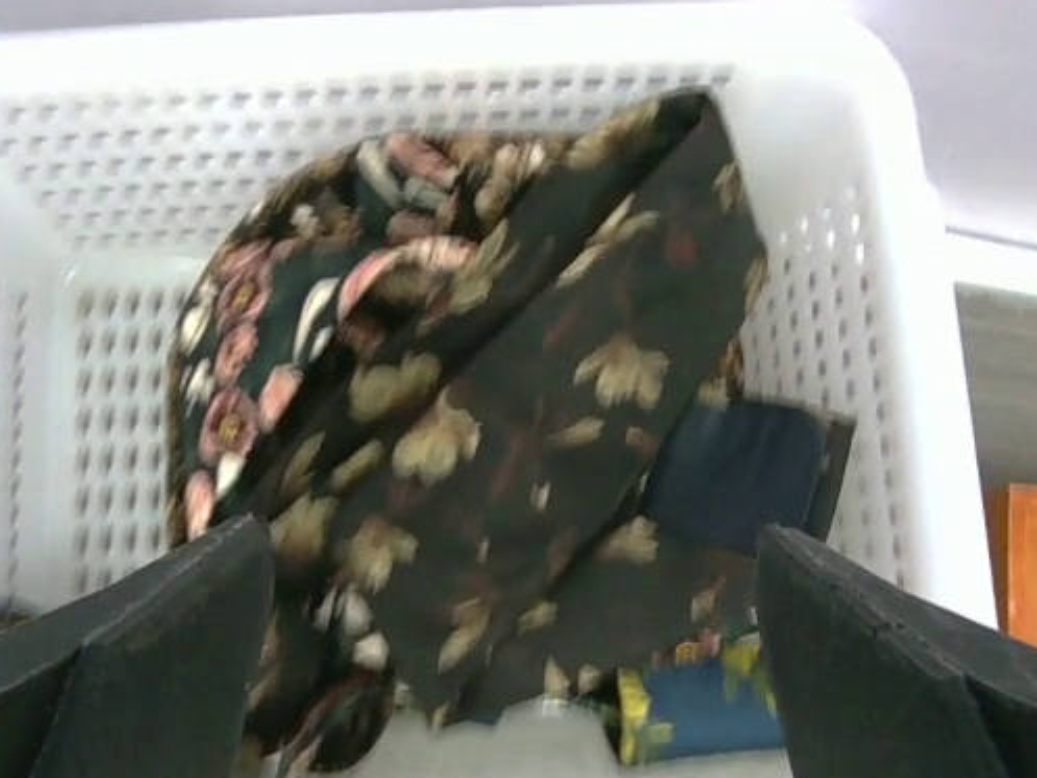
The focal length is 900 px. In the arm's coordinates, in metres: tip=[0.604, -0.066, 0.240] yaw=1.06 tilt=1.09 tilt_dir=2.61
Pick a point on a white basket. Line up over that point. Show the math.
White basket: at (13, 180)
Spot straight below the gripper: (504, 579)
Gap right in the picture ≈ -0.170 m
Gap up in the picture ≈ 0.137 m
Picture right, in the arm's axes = (cos(yaw), sin(yaw)) = (cos(1.06), sin(1.06)) = (0.489, 0.872)
Picture up, in the arm's axes = (-sin(yaw), cos(yaw)) = (-0.872, 0.489)
Move = gap right × picture right + gap up × picture up = -0.170 × (0.489, 0.872) + 0.137 × (-0.872, 0.489) = (-0.203, -0.081) m
Goal = tip + move = (0.604, -0.066) + (-0.203, -0.081) = (0.401, -0.147) m
Distance to move = √((-0.203)² + (-0.081)²) = 0.219 m
Lined up before the move (within 0.02 m)? 0.219 ≥ 0.02, so no
